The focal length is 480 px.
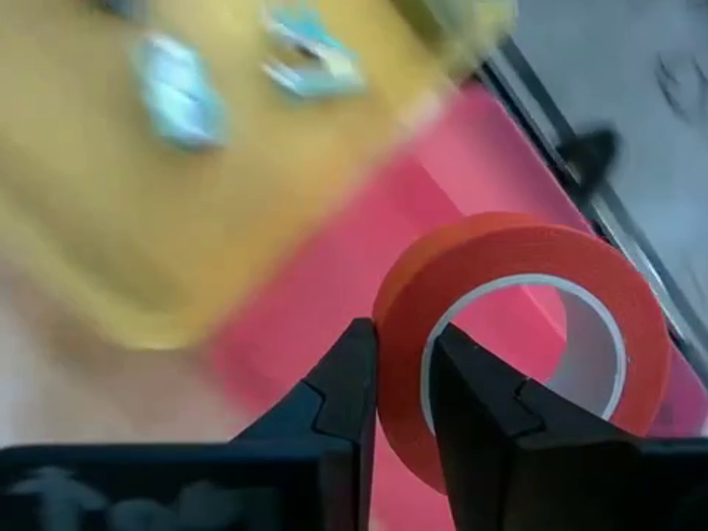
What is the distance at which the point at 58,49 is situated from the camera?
21.8 centimetres

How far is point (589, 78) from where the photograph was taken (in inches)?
79.36

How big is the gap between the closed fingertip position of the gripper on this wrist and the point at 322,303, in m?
0.15

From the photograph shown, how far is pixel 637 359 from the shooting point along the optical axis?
0.10 meters

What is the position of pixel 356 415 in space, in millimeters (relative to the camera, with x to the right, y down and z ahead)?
(0, 20, 66)

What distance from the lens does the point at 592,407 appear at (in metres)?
0.11

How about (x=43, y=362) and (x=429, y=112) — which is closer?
(x=43, y=362)

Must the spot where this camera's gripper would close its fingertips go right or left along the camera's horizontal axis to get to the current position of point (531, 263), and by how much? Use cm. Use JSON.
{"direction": "right", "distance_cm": 2.4}

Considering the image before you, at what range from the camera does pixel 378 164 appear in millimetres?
283

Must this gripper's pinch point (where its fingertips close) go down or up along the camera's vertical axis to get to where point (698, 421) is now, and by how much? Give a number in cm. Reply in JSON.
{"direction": "down", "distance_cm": 11.0}

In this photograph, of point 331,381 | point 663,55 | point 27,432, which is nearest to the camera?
point 331,381

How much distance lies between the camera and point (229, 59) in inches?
9.93

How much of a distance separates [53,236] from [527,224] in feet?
0.66

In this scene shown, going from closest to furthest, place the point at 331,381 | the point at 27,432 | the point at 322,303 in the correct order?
the point at 331,381
the point at 27,432
the point at 322,303

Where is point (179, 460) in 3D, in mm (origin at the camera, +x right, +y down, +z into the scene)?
(-13, 14, 35)

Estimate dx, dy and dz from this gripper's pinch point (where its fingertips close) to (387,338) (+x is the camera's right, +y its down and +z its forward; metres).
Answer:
(-0.006, -0.004, -0.012)

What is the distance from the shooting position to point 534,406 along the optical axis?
6.5cm

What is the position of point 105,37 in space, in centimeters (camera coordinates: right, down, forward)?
(-11.7, -10.7, 22.7)

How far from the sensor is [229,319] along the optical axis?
9.33 inches

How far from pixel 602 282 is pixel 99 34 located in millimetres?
241

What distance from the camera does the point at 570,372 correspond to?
0.12 m

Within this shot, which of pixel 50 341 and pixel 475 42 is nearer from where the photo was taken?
pixel 50 341

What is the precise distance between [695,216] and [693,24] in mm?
1050

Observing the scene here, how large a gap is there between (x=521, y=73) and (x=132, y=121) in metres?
1.91

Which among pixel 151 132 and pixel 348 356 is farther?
pixel 151 132

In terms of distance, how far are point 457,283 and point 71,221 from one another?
0.616 feet

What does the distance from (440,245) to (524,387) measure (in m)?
0.04
